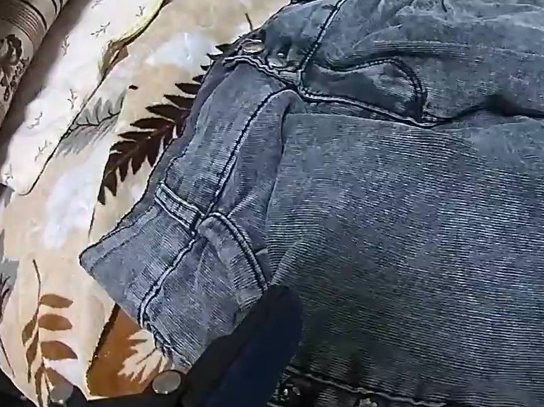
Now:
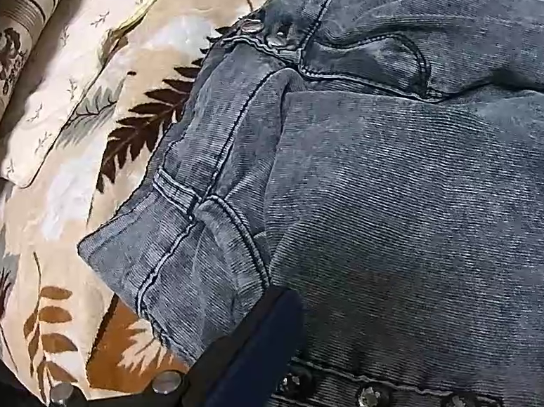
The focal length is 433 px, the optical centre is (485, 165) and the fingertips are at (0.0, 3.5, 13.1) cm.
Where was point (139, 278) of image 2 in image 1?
[142, 290]
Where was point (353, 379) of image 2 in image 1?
[351, 390]
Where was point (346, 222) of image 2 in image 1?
[345, 241]
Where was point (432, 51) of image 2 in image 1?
[428, 77]
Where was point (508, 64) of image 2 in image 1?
[501, 91]
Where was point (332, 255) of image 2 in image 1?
[331, 273]
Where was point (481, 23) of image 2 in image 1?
[476, 51]
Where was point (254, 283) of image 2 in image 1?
[256, 297]
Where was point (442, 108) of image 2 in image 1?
[437, 134]
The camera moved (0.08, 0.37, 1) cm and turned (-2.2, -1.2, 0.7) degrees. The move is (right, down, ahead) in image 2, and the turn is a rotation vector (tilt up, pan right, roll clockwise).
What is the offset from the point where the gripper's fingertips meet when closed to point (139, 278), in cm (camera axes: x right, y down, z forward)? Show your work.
Same point in image 1: (142, 290)
Lens distortion: large, but it mostly cancels out here
With the camera's turn undone = (142, 290) rotated by (2.2, 1.2, -0.7) degrees = (161, 274)
Shift in x = 161 - 139 = 22 px
Pixels from centre = 161 - 485 = -324 px
Depth = (focal length * move right - pixels from centre * move ahead) / shift = (433 * 0.08 - (-324) * 1) / 22 = (34.64 - (-324)) / 22 = 358.64 / 22 = 16.3 cm
Right of the camera: about -17.6 cm
Down from the camera: about 5.8 cm
Offset = (right, down, depth) - fingertips = (-17.6, 5.8, 16.3) - (0.0, 3.5, 13.1) = (-17.6, 2.3, 3.2) cm
If I closed now, would that point be between the fingertips? no
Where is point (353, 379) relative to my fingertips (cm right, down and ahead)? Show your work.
Same point in image 1: (351, 390)
Lens distortion: too large to triangulate
Estimated depth: about 14.4 cm
Right of the camera: about -5.0 cm
Down from the camera: about 8.1 cm
Offset = (right, down, depth) - fingertips = (-5.0, 8.1, 14.4) - (0.0, 3.5, 13.1) = (-5.0, 4.6, 1.3) cm
If I closed now, would that point be between the fingertips? no
